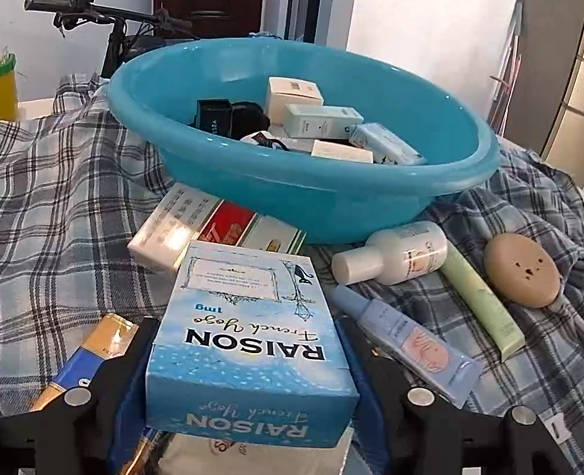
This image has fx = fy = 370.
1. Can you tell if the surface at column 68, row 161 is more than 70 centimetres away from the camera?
No
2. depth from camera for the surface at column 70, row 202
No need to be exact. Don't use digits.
Twenty-six centimetres
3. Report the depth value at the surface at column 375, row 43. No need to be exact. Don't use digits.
One hundred forty-eight centimetres
